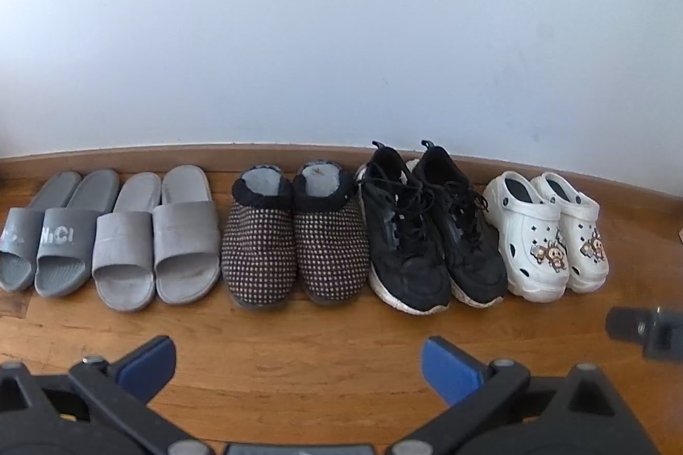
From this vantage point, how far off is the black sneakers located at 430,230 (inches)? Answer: It's 19.6 in away.
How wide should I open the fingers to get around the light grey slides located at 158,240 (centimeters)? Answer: Around 9.0 cm across.
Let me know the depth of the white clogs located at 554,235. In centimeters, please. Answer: The depth is 46.3 cm.
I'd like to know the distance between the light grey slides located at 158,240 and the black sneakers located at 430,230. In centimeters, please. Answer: 36.5 cm or so.
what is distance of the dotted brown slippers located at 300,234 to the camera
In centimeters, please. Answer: I'd say 47.9 cm.
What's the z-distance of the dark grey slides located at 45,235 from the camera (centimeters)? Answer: About 45.6 cm.
